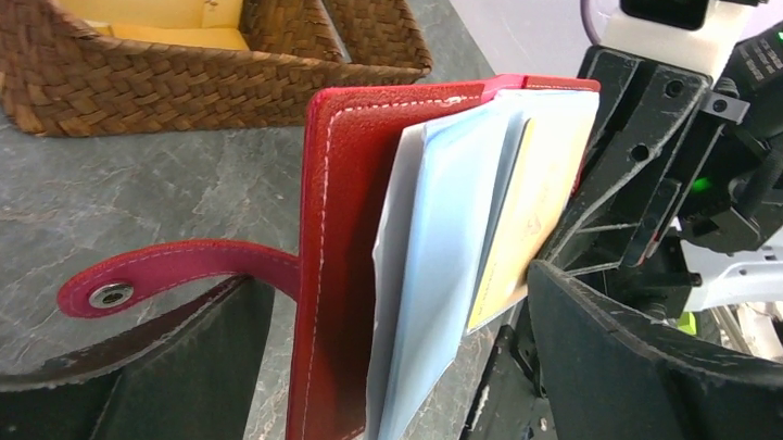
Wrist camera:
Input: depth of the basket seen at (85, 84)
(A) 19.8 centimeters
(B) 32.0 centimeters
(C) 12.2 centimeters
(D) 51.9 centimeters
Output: A
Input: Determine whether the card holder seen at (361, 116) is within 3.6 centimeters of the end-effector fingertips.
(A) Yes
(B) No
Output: B
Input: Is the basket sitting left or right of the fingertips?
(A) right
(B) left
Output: B
